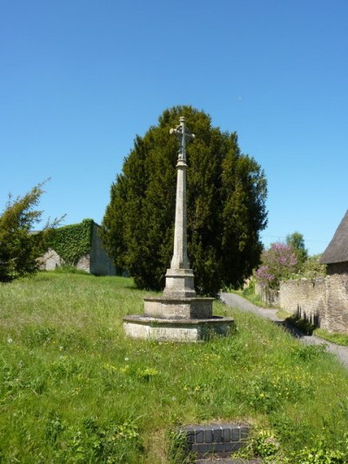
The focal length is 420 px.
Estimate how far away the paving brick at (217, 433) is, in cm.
422.7
